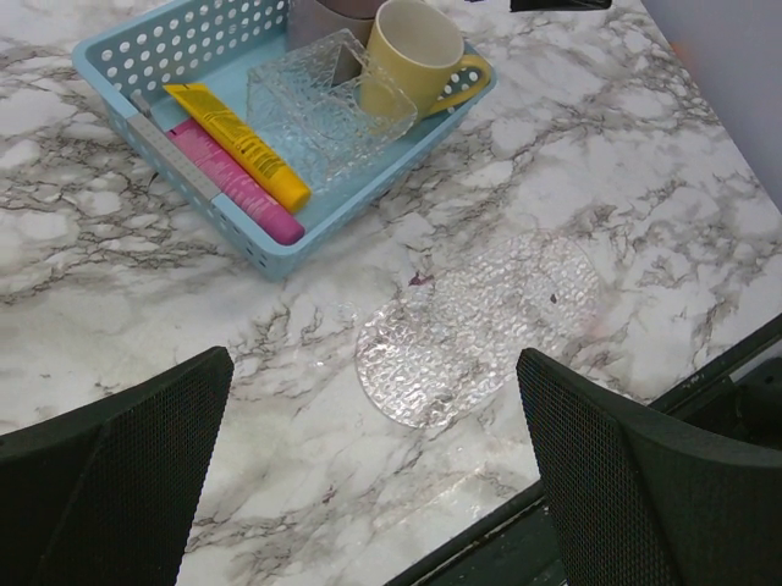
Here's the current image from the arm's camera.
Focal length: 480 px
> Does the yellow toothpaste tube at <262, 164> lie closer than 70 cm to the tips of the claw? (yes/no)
Yes
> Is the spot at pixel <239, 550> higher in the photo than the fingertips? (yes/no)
No.
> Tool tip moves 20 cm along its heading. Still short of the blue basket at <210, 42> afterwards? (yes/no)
Yes
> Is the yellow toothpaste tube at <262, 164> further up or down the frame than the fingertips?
In the frame, the yellow toothpaste tube at <262, 164> appears further up.
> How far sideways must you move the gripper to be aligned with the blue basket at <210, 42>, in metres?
The side-to-side move that centers the gripper on the blue basket at <210, 42> is 0.155 m to the left.
